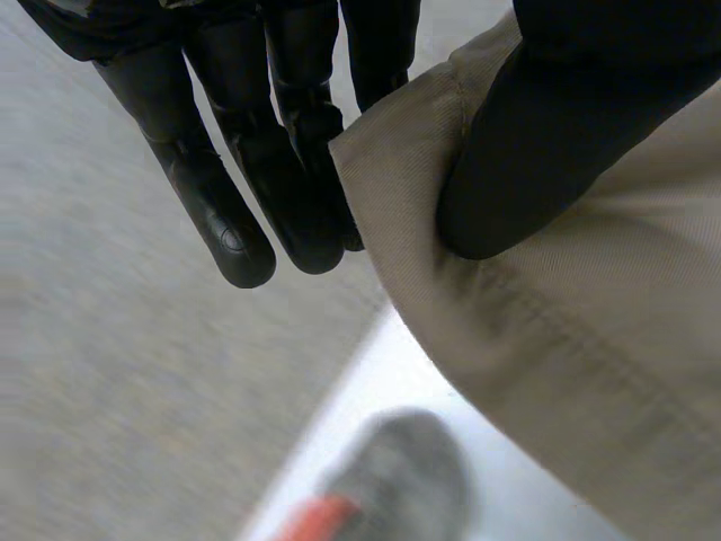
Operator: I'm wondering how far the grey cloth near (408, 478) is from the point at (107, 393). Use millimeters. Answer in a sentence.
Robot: Taking depth into account, the point at (107, 393) and the grey cloth near (408, 478) are 399mm apart.
